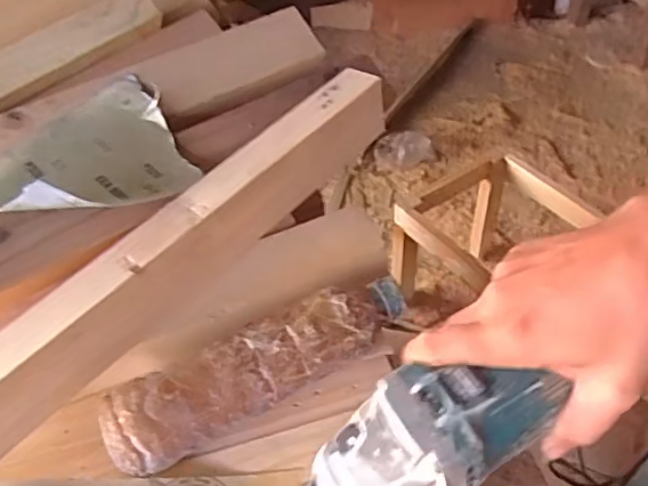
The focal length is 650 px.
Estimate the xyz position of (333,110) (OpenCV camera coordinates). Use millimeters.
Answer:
(8, -112, 544)

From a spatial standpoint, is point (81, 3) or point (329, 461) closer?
point (329, 461)

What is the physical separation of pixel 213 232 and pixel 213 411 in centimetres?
13.7

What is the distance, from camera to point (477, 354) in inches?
13.11

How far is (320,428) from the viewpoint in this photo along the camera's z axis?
0.446 metres

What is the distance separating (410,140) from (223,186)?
2.001 m

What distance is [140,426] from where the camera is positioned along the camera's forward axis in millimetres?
402

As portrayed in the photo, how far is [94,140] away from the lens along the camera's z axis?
516 millimetres

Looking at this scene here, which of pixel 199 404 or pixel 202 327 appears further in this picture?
pixel 202 327

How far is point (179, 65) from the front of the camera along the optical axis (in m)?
0.567

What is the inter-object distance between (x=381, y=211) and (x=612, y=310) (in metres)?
1.895

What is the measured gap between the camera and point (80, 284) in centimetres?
44.4

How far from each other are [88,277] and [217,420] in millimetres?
134

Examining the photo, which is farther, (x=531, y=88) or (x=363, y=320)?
(x=531, y=88)

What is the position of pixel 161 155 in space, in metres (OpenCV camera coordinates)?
(-0.131, -0.070, 0.521)

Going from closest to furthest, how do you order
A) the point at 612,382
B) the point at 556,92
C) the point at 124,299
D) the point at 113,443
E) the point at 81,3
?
1. the point at 612,382
2. the point at 113,443
3. the point at 124,299
4. the point at 81,3
5. the point at 556,92

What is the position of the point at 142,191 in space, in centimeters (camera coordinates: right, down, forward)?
(-14.0, -4.0, 49.5)

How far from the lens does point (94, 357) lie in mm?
442

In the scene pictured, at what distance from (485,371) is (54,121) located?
38.6 centimetres

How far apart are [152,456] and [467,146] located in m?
2.219

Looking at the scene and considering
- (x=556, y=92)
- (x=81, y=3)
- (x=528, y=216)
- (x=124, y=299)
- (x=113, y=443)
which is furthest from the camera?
(x=556, y=92)

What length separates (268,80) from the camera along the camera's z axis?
594 mm

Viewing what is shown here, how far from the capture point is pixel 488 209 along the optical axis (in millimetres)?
1860
